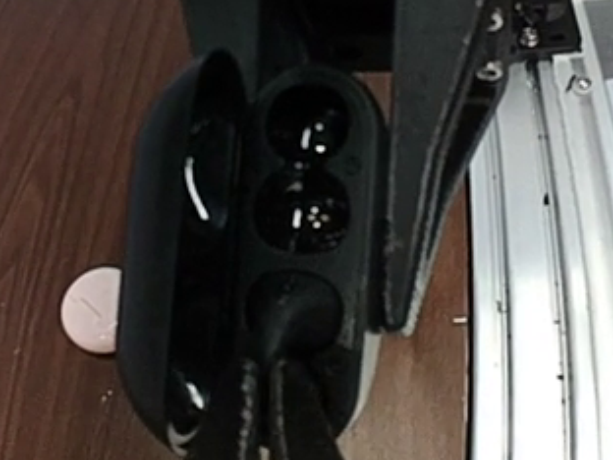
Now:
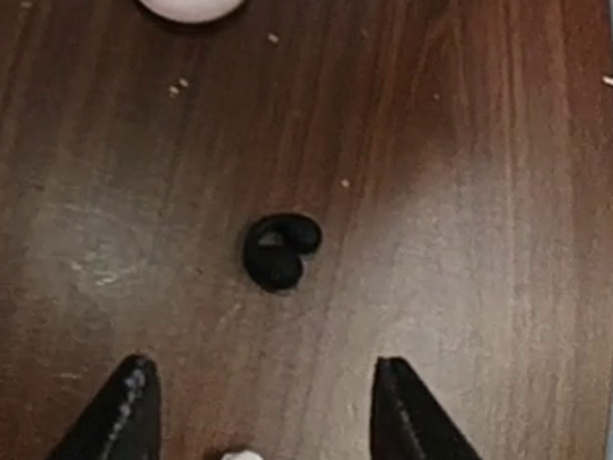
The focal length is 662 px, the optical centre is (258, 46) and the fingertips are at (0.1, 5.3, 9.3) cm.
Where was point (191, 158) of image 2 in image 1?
[115, 441]
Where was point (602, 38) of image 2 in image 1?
[455, 282]
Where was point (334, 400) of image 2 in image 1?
out of view
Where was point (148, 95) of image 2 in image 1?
[89, 402]
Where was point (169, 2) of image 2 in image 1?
[88, 342]
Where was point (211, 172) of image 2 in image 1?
[127, 449]
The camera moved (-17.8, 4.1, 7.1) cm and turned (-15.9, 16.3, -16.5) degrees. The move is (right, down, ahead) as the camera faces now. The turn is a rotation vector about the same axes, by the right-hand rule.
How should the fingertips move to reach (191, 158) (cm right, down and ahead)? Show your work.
Same point in image 1: (115, 441)
Lens distortion: too large to triangulate
Depth ≈ 22.3 cm
Right of the camera = (x − centre x) × depth ÷ focal length = (191 − 258) × 22.3 ÷ 662 = -2.3 cm
Down from the camera = (y − centre y) × depth ÷ focal length = (158 − 46) × 22.3 ÷ 662 = 3.8 cm
From the fingertips = (right, down, depth) − fingertips = (-2.3, 3.8, 22.3) − (0.1, 5.3, 9.3) = (-2.4, -1.5, 13.0) cm
Between the fingers? no
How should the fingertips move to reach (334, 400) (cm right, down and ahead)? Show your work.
Same point in image 1: out of view, so can't triangulate
Depth ≈ 19.1 cm
Right of the camera ≈ 2.4 cm
Down from the camera ≈ 11.3 cm
From the fingertips = (right, down, depth) − fingertips = (2.4, 11.3, 19.1) − (0.1, 5.3, 9.3) = (2.3, 6.0, 9.8) cm
Between the fingers? no
